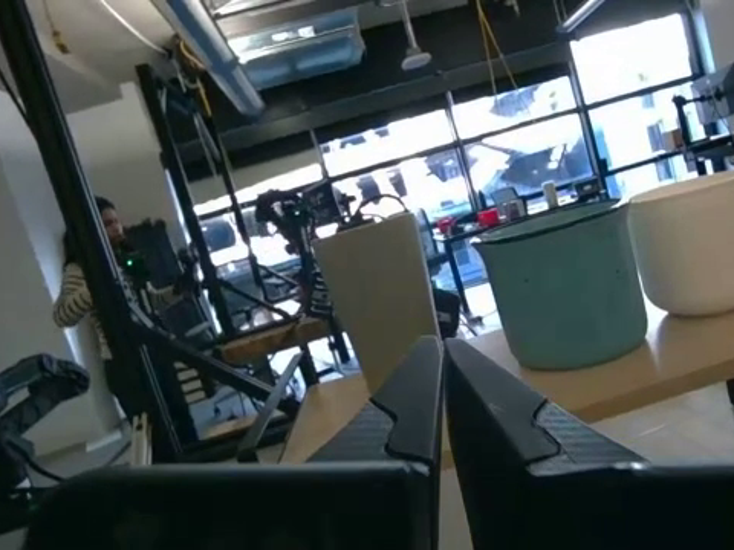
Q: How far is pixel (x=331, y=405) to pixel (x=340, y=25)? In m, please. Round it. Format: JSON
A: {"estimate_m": 3.7}
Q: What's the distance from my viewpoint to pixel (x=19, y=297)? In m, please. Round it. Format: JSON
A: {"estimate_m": 3.3}
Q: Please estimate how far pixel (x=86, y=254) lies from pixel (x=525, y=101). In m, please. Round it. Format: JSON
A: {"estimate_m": 3.9}
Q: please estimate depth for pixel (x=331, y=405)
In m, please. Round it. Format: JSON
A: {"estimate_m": 0.4}
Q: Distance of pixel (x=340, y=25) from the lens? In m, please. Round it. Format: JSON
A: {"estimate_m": 3.6}
